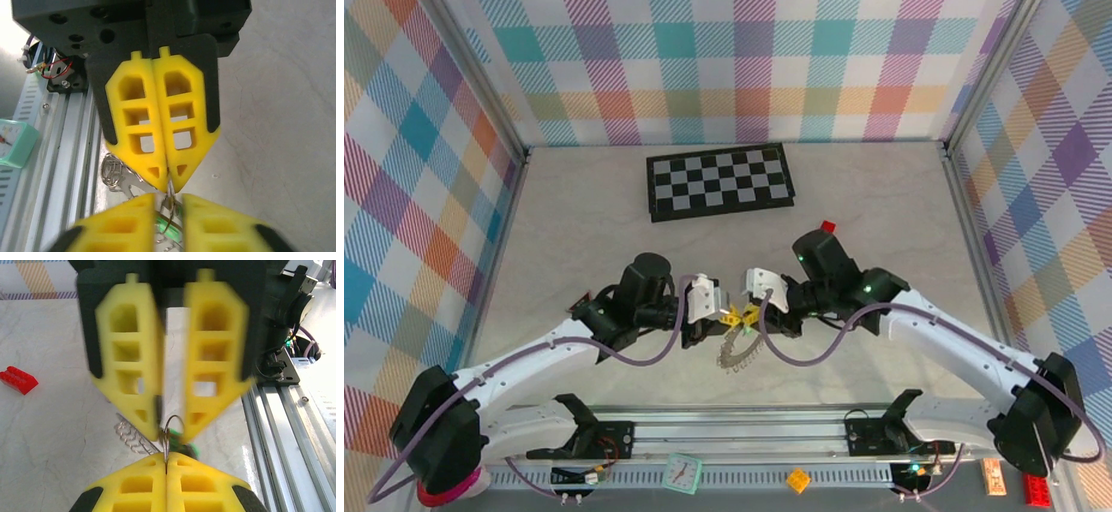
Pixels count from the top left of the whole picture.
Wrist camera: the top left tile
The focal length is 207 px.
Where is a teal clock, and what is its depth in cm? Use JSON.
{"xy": [12, 141], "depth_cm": 28.1}
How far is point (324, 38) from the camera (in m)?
0.398
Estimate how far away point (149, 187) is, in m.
0.277
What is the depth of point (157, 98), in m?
0.085
